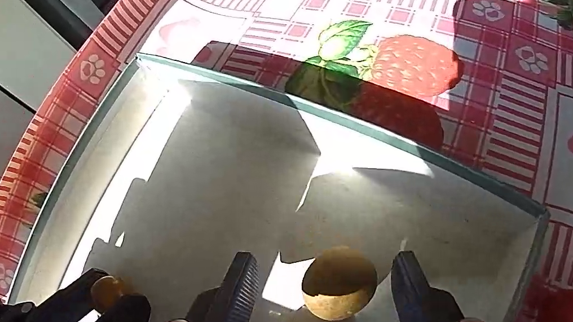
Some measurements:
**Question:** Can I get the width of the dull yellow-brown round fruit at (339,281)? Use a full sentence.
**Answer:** A gripper closing on the dull yellow-brown round fruit at (339,281) needs an opening of about 2.4 centimeters.

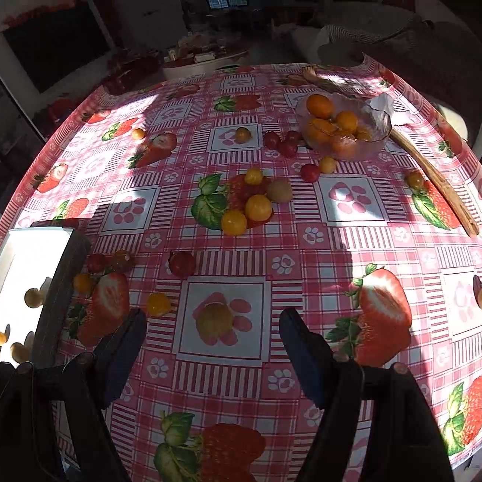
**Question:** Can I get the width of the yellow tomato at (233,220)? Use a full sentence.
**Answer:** A gripper closing on the yellow tomato at (233,220) needs an opening of about 2.3 centimeters.

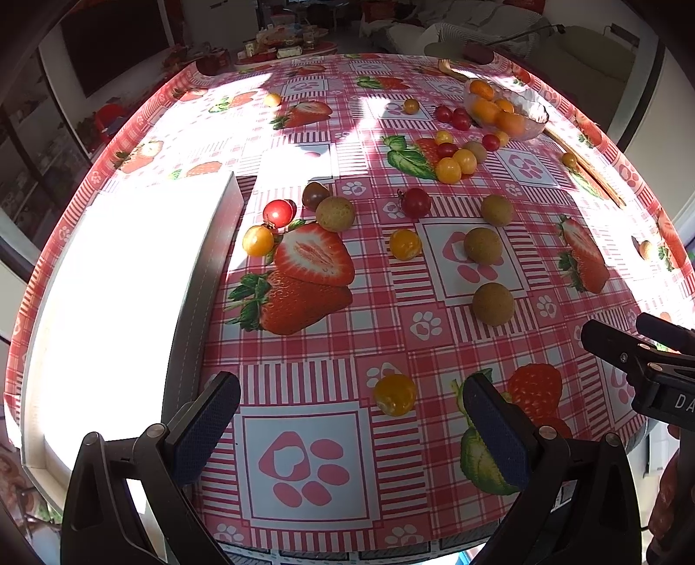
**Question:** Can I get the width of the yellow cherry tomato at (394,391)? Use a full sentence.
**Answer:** A gripper closing on the yellow cherry tomato at (394,391) needs an opening of about 2.1 centimeters.

